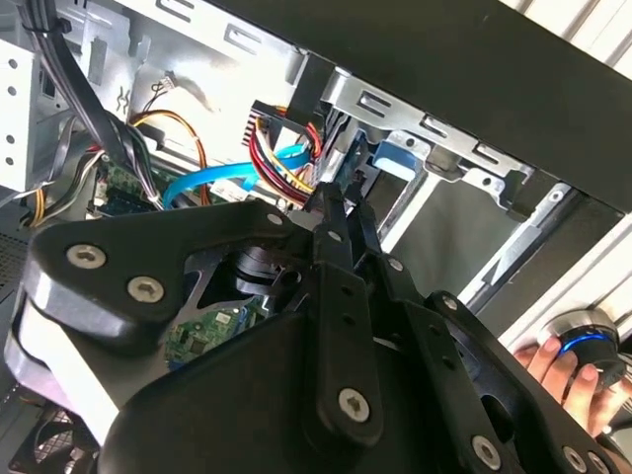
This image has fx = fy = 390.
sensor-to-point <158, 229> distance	3.3 inches
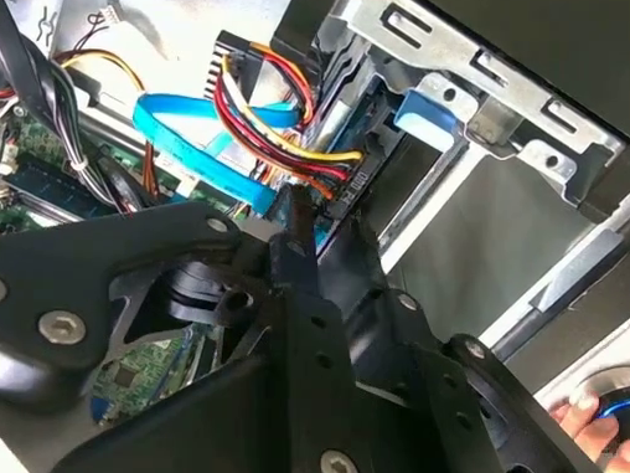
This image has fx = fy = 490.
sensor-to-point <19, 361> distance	2.3 inches
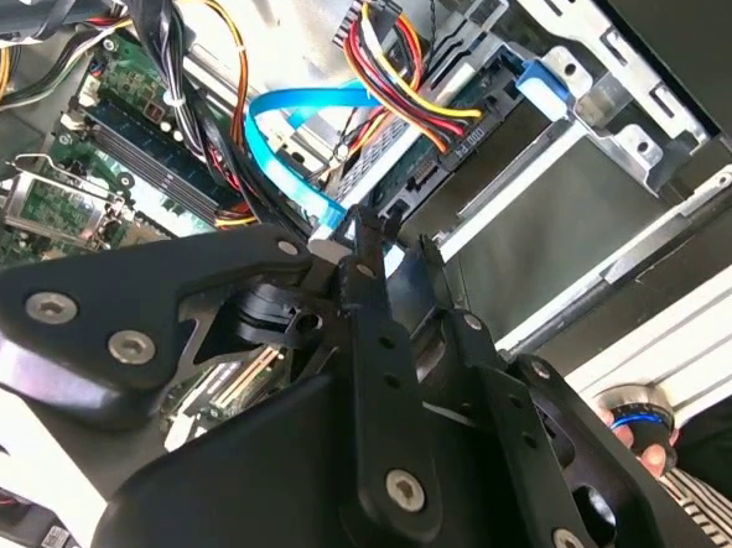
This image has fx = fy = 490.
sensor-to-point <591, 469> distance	3.8 inches
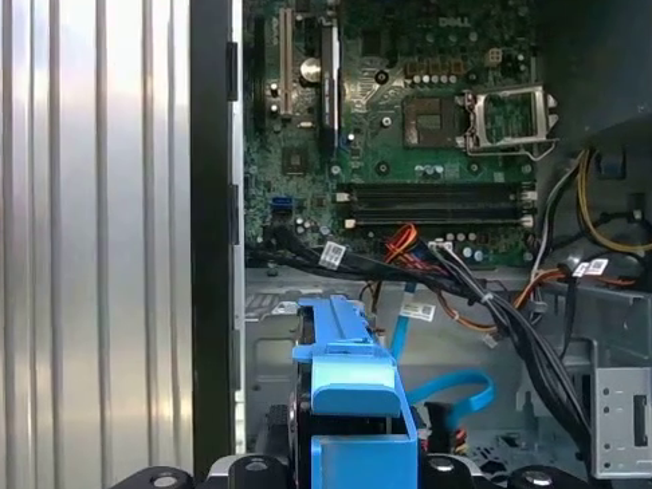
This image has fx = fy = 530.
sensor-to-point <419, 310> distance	15.6 inches
